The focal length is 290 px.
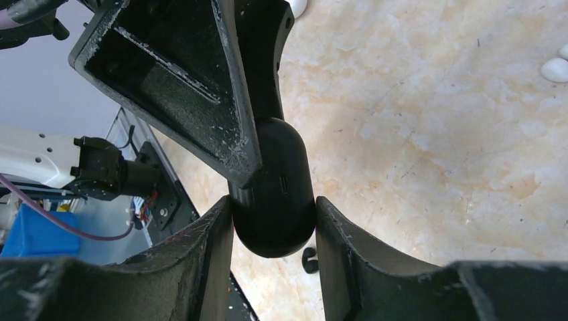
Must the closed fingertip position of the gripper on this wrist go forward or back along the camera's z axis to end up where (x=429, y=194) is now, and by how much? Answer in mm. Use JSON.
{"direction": "forward", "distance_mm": 99}

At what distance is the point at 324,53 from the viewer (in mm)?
350

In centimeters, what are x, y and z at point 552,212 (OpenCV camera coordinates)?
(18.5, 3.4, 19.7)

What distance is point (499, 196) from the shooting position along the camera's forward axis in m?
0.217

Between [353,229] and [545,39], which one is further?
[545,39]

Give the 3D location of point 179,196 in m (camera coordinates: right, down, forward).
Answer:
(-0.176, 0.058, 0.487)

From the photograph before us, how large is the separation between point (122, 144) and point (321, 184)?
0.564 m

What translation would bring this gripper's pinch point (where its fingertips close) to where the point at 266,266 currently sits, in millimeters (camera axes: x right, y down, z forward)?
(-17, 104, 197)

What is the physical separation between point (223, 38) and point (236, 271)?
0.331 metres

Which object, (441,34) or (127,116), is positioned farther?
(127,116)

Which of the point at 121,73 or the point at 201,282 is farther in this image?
the point at 121,73

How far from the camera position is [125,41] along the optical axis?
0.115 meters

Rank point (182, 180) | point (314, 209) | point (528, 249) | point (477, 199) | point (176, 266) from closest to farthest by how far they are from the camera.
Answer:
1. point (176, 266)
2. point (314, 209)
3. point (528, 249)
4. point (477, 199)
5. point (182, 180)

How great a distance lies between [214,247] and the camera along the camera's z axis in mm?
94

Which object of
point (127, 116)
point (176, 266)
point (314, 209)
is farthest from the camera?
point (127, 116)

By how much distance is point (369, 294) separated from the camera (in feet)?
0.203

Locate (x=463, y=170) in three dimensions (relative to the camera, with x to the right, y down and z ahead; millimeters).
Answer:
(147, 6, 235)

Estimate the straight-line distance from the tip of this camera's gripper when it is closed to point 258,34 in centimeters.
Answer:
10.9

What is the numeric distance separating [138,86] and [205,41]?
0.110 ft

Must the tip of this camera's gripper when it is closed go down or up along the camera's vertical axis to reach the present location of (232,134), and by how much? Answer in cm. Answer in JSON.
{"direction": "up", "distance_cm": 3.1}

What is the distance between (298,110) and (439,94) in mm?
159

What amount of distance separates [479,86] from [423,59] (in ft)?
0.188

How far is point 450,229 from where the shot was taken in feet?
0.765

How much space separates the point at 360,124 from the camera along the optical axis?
303mm

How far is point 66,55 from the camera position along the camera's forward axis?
1.986 feet

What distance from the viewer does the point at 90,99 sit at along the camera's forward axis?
683 millimetres
